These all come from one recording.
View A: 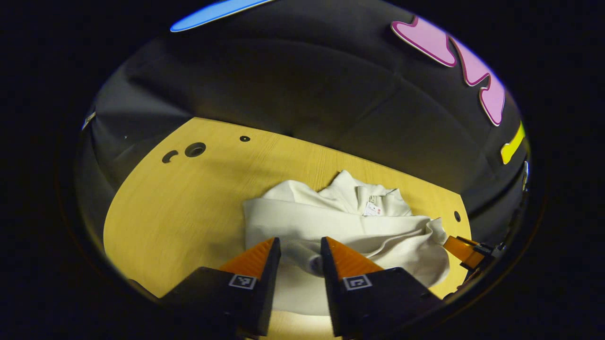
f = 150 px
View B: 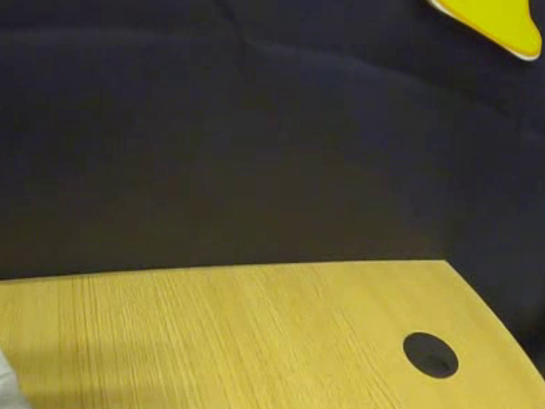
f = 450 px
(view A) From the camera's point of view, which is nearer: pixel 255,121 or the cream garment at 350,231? cream garment at 350,231
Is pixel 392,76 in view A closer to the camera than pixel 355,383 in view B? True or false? True
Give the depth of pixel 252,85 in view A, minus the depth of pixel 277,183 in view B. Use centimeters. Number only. -12.6
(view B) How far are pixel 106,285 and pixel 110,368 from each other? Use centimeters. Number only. 10.2
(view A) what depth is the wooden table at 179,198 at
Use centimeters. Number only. 20.5
